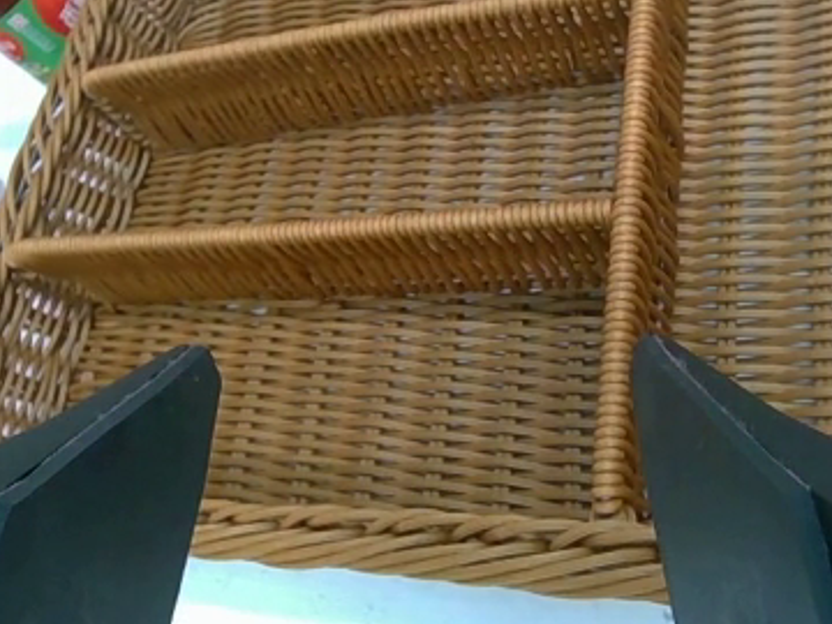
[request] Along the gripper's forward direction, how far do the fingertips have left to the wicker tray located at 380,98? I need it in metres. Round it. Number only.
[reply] 0.20
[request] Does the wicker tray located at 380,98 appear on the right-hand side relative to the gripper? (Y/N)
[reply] N
